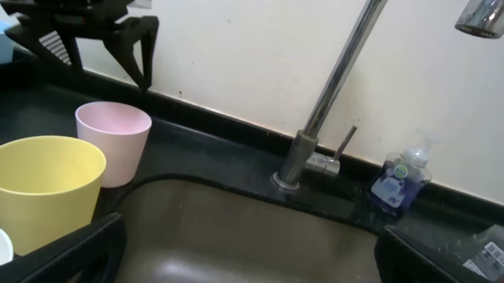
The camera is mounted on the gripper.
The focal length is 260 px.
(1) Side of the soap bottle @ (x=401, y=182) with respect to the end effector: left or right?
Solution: Right.
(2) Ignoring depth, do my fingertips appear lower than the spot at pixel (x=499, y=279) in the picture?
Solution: No.
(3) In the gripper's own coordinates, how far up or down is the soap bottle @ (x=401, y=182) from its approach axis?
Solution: 19 centimetres down.
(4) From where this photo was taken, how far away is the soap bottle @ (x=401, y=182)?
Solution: 44 centimetres.
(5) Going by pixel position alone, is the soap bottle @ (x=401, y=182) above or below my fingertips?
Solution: Above.
